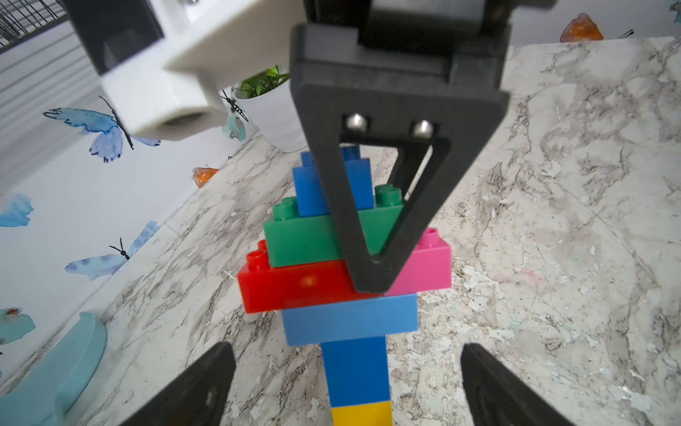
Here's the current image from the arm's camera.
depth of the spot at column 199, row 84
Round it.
8 centimetres
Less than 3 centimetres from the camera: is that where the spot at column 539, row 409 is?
no
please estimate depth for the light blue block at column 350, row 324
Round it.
11 centimetres
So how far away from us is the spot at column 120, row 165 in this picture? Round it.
44 centimetres
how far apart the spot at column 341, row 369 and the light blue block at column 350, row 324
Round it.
3 centimetres
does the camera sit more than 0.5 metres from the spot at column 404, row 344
no
